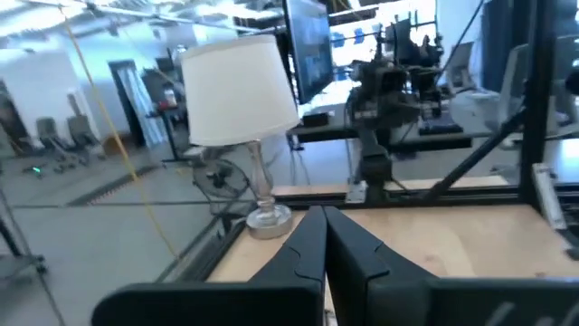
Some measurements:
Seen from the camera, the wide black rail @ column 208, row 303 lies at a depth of 0.04 meters.
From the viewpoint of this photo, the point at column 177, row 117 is 4.43 meters away.
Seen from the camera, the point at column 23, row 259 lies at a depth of 2.56 meters.
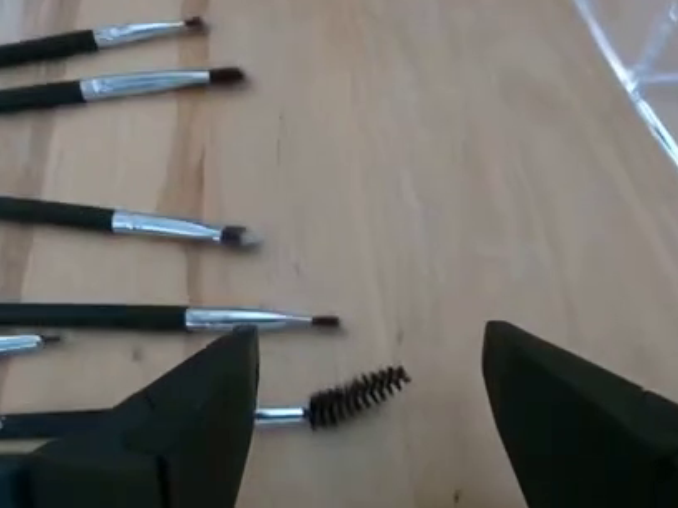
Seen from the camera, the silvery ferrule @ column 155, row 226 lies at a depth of 0.14 meters.
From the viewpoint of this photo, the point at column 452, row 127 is 0.16 meters away.
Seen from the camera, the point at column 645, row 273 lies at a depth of 0.14 meters.
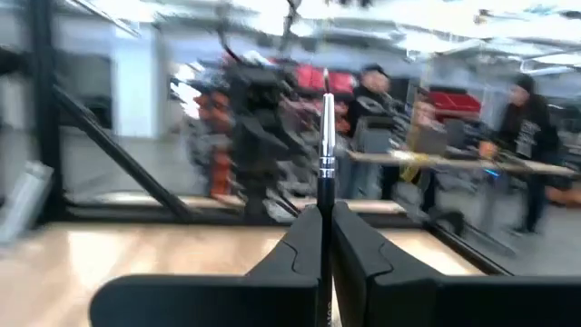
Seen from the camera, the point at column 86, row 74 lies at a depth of 4.01 meters.
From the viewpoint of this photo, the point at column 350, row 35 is 4.28 meters away.
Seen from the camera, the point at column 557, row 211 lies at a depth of 3.39 meters.
